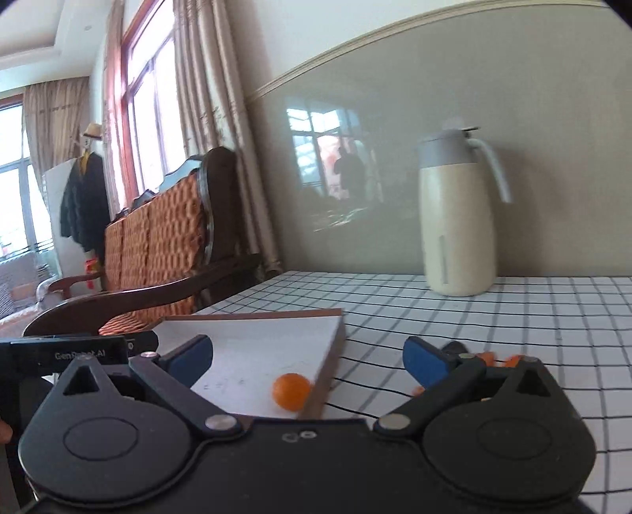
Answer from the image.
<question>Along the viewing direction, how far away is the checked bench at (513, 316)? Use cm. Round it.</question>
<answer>34cm</answer>
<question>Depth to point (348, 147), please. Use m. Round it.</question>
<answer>0.66m</answer>
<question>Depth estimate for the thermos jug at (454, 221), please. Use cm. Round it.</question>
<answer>42cm</answer>
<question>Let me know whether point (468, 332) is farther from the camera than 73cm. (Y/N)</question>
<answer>N</answer>
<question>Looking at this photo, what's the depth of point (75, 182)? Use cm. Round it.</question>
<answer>181cm</answer>
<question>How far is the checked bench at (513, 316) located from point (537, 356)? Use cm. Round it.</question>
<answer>10cm</answer>
